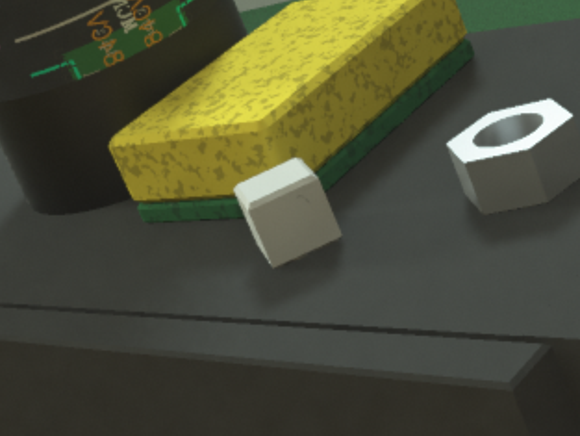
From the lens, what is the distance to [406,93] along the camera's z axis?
1.296ft

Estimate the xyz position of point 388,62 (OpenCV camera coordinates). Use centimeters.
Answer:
(2.7, -4.2, 38.8)

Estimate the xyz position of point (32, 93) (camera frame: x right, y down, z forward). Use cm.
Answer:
(-7.6, -3.7, 41.4)

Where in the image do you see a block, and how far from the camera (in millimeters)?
(288, 212), 331 millimeters

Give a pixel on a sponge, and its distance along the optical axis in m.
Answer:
(295,97), 0.361 m

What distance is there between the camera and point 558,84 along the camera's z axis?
1.228 ft

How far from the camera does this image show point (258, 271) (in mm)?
339

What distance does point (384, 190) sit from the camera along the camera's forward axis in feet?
1.16

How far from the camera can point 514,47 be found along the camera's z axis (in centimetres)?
41.4

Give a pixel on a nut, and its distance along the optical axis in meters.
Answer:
(523, 162), 0.310 meters

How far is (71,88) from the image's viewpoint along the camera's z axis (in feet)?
1.35

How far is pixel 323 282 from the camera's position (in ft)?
1.05

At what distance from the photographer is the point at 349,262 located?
32.4 centimetres
